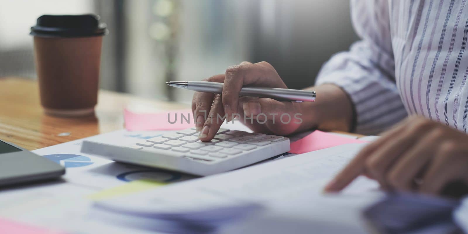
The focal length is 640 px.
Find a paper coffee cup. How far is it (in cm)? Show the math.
Pixel: (68, 62)
Edge pixels: (68, 15), (68, 116)
Apparent span = 116 - 15 = 101 px
True span: about 12.2 cm
Distance = focal length * true span / apparent span = 640 * 12.2 / 101 = 77.3 cm
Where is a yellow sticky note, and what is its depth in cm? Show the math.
Pixel: (126, 189)
Edge pixels: (87, 197), (166, 183)
Apparent span = sqrt((166 - 87)^2 + (197 - 183)^2) = 80 px
True span: about 6.3 cm
Distance = focal length * true span / apparent span = 640 * 6.3 / 80 = 50.4 cm
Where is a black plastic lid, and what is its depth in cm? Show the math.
Pixel: (69, 26)
Edge pixels: (31, 27), (105, 26)
Apparent span = sqrt((105 - 31)^2 + (27 - 26)^2) = 74 px
True span: about 8.7 cm
Distance = focal length * true span / apparent span = 640 * 8.7 / 74 = 75.2 cm
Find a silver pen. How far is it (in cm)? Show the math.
Pixel: (250, 91)
Edge pixels: (165, 84), (314, 96)
Apparent span = sqrt((314 - 165)^2 + (96 - 84)^2) = 149 px
True span: about 15.2 cm
Distance = focal length * true span / apparent span = 640 * 15.2 / 149 = 65.3 cm
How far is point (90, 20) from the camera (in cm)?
76.6
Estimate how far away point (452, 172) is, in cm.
44.4
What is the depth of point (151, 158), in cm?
53.0
